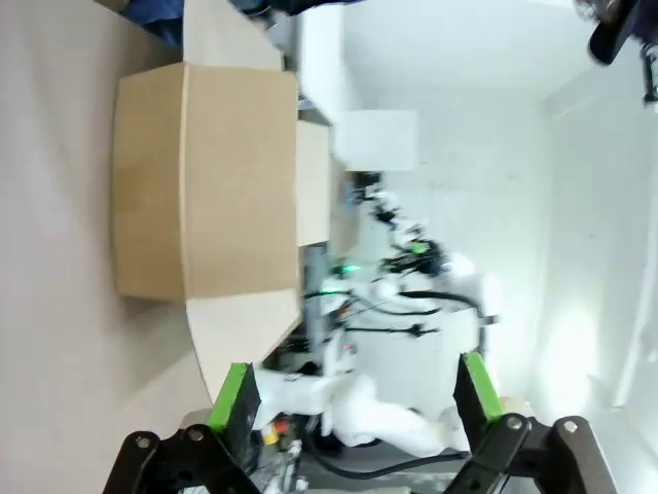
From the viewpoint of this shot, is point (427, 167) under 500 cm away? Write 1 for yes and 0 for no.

1

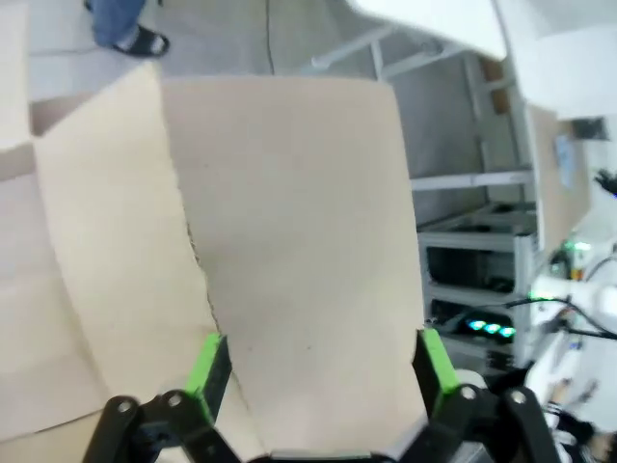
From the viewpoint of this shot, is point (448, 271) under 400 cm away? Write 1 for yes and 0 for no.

1

